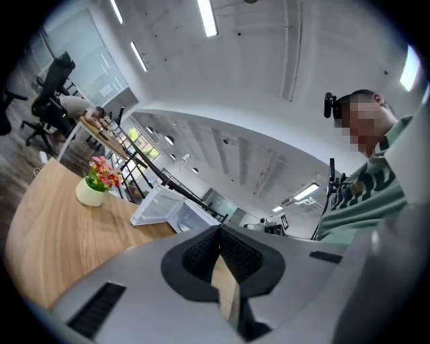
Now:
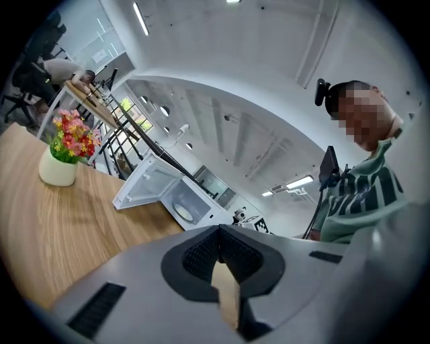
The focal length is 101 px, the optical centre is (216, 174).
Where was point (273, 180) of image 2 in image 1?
[281, 194]
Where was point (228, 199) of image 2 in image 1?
[239, 220]
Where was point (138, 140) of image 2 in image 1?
[146, 167]
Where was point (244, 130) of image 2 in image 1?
[245, 150]
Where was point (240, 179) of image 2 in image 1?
[248, 198]
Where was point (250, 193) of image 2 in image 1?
[260, 210]
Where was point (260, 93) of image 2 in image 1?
[249, 117]
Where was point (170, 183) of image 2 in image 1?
[174, 206]
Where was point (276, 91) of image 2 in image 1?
[264, 111]
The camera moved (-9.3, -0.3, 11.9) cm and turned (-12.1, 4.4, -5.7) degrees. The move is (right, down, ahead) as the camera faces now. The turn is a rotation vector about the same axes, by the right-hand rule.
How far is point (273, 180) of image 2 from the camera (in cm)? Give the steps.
Same point in image 1: (281, 194)
Lens distortion: too large to triangulate
Depth ≈ 446.7 cm
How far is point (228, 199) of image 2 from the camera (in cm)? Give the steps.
Same point in image 1: (239, 220)
Lens distortion: small
With the camera's turn undone = (239, 220) rotated by (12.1, -4.4, 5.7) degrees = (226, 197)
Parallax in x = 226 − 228 = -2 px, too small to triangulate
Depth ≈ 650.8 cm
